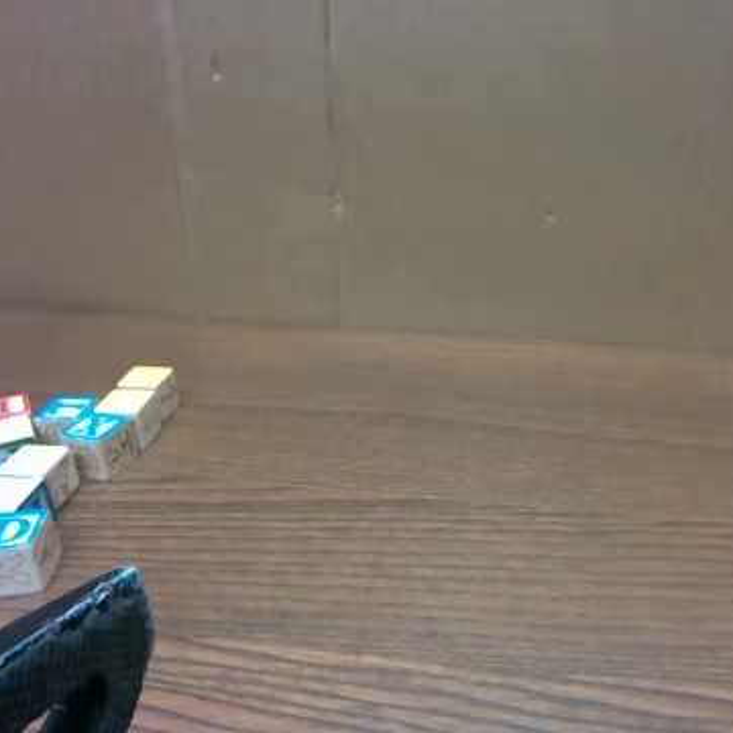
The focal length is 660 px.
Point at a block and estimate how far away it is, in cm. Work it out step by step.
Position in the image: (15, 548)
Edges: (6, 514), (18, 593)
Size in the image = √((18 - 6)² + (593 - 514)²) = 80 px
Real size ≈ 4.0 cm
Depth = focal length · real size / size in the image = 660 · 4.0 / 80 = 33.0 cm
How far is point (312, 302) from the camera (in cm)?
64.1
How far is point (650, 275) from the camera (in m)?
0.597
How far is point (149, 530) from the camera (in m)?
0.376
